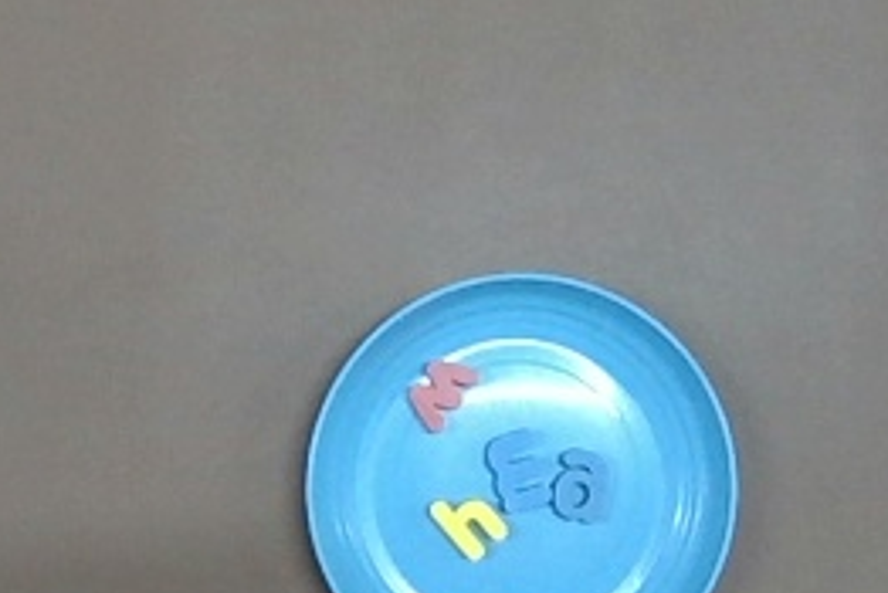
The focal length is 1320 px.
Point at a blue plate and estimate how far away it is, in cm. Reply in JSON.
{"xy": [523, 472], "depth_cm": 62.1}
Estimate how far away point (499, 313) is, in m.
0.61
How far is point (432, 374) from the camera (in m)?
0.62
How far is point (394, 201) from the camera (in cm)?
62.6
